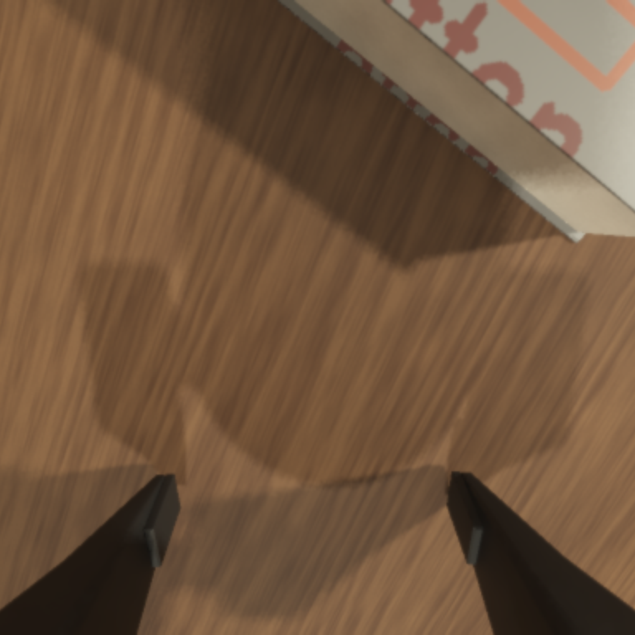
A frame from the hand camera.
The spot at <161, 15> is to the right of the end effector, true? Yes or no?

no

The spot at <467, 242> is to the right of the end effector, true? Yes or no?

yes

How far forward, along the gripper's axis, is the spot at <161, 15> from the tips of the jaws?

0.028 m

